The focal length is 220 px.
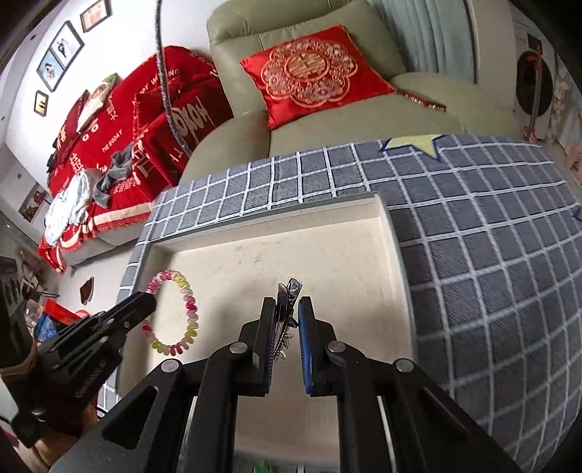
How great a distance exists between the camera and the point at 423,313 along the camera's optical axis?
148 millimetres

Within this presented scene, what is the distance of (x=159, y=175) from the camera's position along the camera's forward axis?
71.9cm

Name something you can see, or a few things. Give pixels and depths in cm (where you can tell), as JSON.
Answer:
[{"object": "tray", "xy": [327, 254], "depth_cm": 20.4}, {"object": "silver metal hair clip", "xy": [290, 287]}]

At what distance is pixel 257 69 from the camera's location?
588mm

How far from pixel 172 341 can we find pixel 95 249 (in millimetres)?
1704

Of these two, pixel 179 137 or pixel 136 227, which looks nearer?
pixel 179 137

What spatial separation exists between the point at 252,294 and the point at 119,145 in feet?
5.50

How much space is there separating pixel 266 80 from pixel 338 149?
0.53 meters

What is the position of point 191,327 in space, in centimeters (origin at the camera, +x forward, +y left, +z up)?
(15.9, 7.5, -6.3)

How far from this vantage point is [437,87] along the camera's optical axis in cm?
41.8

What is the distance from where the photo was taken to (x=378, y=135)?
16.05 inches

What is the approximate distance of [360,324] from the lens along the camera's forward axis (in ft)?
0.53

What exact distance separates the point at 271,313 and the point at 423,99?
0.62 m

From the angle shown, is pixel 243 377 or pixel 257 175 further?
pixel 257 175

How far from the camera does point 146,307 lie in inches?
6.20

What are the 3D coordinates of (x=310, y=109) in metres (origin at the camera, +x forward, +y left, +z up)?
(0.554, -0.073, 0.401)

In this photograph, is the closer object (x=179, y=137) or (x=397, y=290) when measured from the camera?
(x=397, y=290)

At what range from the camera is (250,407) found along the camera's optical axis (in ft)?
0.50
